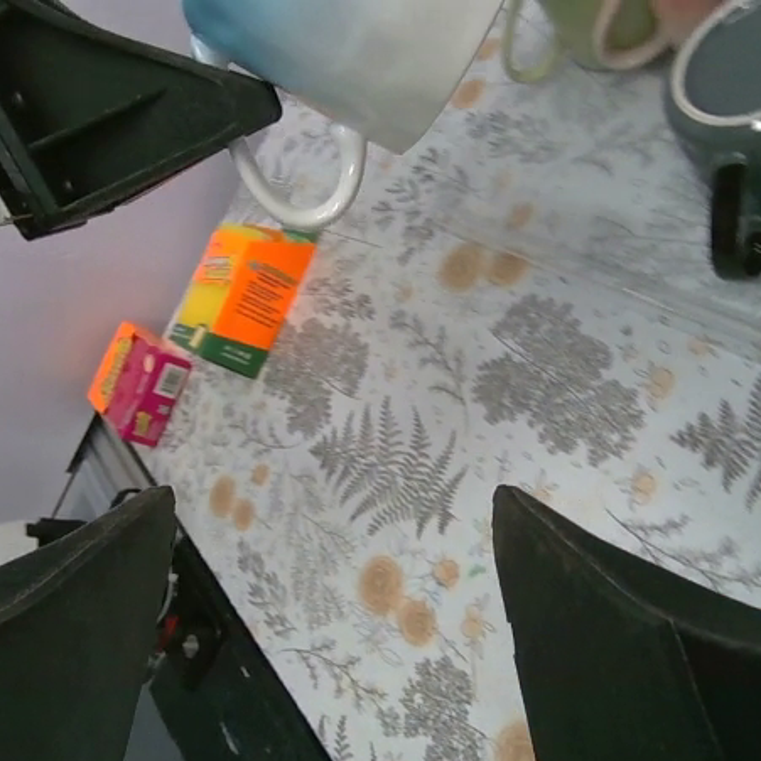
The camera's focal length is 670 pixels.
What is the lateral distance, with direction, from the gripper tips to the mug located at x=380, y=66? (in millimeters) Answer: right by 13 millimeters
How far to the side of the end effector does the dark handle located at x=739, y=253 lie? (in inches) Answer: right by 7.5 inches
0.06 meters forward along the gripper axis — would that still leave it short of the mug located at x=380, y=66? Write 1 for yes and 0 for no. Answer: 1
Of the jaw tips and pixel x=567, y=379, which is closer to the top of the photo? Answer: pixel x=567, y=379
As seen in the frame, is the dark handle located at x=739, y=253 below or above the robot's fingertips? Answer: above
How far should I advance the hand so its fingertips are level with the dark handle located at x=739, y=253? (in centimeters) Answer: about 17.5 centimeters
